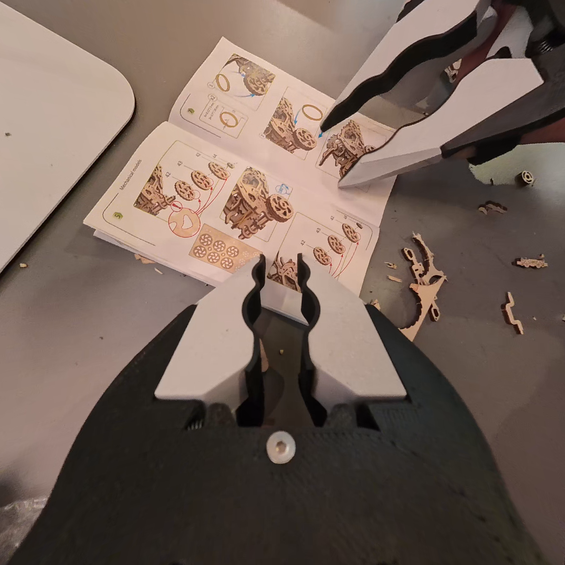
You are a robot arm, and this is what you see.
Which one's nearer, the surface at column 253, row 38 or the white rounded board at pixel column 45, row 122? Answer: Should be the white rounded board at pixel column 45, row 122.
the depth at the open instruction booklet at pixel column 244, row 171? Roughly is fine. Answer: Approximately 6 inches.
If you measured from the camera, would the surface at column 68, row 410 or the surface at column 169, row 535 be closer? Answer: The surface at column 169, row 535.
